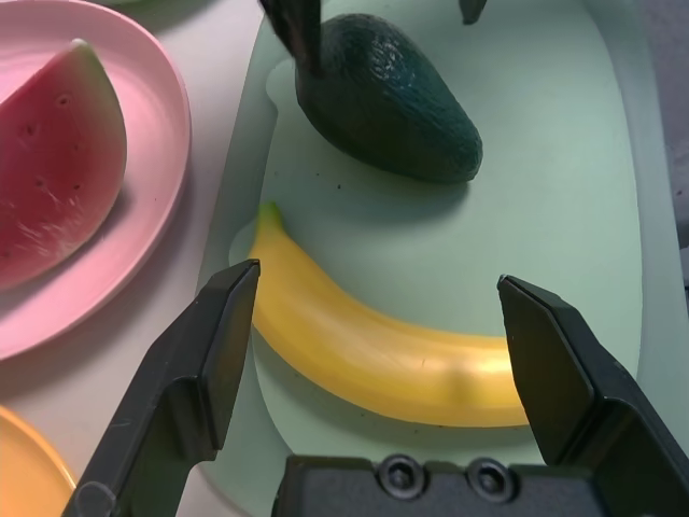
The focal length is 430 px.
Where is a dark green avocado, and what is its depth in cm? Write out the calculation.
Location: (371, 94)
Edge pixels: (314, 127), (420, 51)
Size in the image = √((420 − 314)² + (127 − 51)²) = 130 px
True size ≈ 5.7 cm
Depth = focal length × true size ÷ size in the image = 430 × 5.7 ÷ 130 = 18.9 cm
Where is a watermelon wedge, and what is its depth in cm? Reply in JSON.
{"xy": [62, 139], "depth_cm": 16.5}
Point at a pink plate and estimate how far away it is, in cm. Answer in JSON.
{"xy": [44, 307], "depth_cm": 19.8}
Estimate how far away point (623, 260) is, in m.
0.19
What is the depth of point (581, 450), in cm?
8.3
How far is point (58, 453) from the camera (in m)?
0.17
